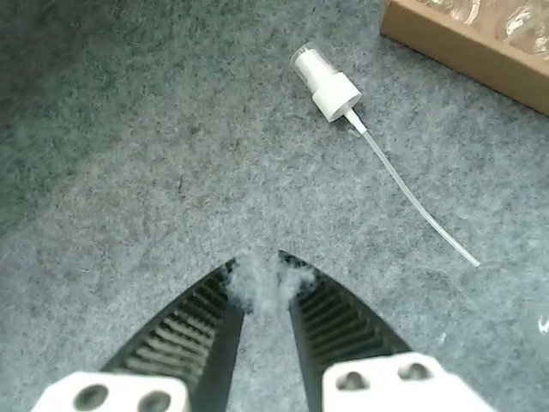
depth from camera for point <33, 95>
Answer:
25.3 centimeters
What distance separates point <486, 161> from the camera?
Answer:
22.3 centimeters
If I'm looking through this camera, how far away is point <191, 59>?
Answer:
24.1 centimeters
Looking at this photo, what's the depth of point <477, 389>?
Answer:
22.5 centimeters
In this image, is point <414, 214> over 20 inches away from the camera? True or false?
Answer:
false
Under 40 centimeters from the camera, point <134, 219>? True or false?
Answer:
true
